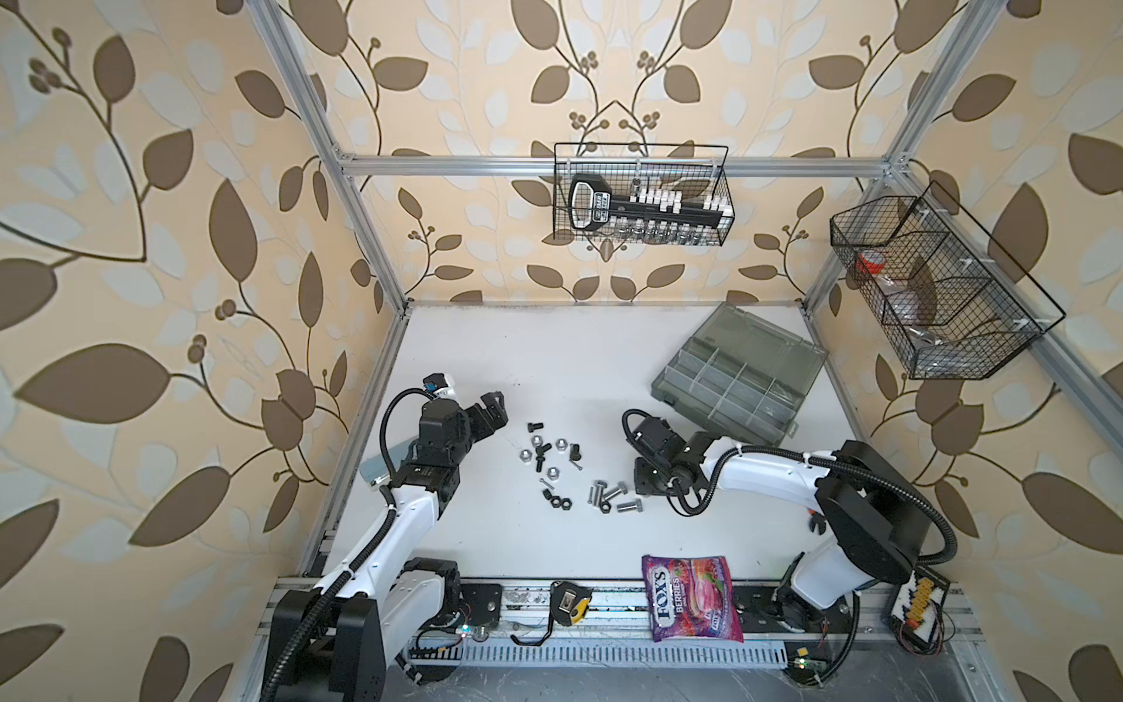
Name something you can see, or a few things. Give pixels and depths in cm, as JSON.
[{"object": "grey plastic organizer box", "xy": [742, 375], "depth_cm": 105.9}, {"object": "black hex nut pair", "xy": [556, 502], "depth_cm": 87.9}]
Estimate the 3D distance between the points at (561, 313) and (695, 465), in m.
0.687
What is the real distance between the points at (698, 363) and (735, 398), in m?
0.120
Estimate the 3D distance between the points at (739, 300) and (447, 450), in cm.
94.2
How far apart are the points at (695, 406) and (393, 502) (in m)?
0.691
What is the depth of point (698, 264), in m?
1.155
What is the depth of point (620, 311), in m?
1.217
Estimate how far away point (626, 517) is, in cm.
85.9
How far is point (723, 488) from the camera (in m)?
0.618
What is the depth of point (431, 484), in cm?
60.6
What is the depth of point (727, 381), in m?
1.007
